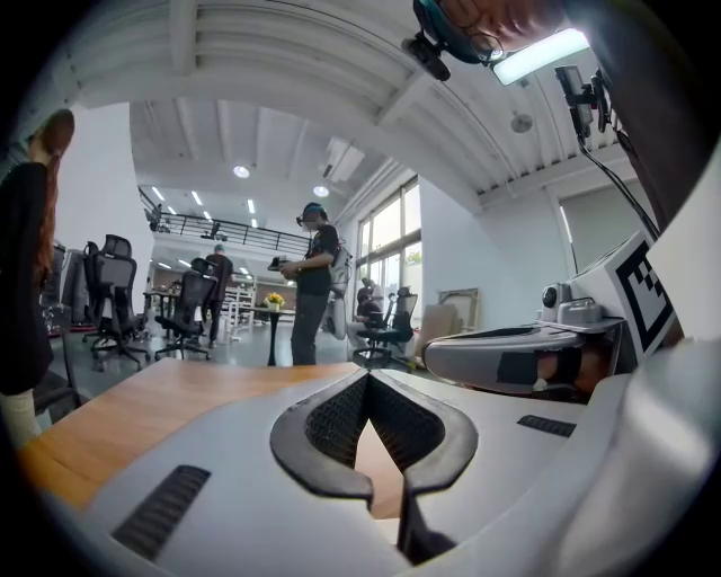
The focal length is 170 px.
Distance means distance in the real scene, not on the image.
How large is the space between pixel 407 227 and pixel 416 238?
2.159 ft

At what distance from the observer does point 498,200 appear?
1938 mm

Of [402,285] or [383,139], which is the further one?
[402,285]

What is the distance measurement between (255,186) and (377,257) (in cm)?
528.5

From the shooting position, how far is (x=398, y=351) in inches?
99.03

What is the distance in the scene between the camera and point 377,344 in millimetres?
2861

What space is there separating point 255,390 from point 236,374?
0.169m

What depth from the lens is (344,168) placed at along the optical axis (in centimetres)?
439.0

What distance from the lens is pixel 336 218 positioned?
651.4 centimetres

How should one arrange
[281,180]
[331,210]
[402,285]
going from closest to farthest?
[402,285] → [281,180] → [331,210]

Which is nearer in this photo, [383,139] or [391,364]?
[383,139]

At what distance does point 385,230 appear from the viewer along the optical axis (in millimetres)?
4979

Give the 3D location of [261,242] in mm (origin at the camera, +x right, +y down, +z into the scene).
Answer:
(-3695, -1630, 5481)

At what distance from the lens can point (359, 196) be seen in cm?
505.2

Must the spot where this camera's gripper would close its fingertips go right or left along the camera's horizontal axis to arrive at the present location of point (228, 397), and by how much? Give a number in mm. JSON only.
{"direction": "left", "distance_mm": 439}

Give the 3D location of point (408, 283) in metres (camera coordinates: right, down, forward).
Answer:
(1.031, -0.111, 3.953)

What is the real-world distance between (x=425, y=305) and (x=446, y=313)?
57.0 centimetres

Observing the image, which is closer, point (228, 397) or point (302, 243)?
point (228, 397)

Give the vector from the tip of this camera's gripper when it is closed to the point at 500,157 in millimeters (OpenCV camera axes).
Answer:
(1615, -1620, 1292)

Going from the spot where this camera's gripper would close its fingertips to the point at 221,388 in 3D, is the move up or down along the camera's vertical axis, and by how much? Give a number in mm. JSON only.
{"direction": "down", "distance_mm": 293}

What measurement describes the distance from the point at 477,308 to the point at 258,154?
676.4 centimetres

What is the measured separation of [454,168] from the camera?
5.902ft

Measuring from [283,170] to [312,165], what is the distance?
3.800 feet

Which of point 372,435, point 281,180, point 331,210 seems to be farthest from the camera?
point 331,210

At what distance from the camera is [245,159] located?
413.0cm

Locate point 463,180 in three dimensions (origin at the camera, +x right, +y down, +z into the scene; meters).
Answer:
(1.373, -1.494, 1.946)

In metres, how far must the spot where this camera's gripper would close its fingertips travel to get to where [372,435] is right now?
0.399
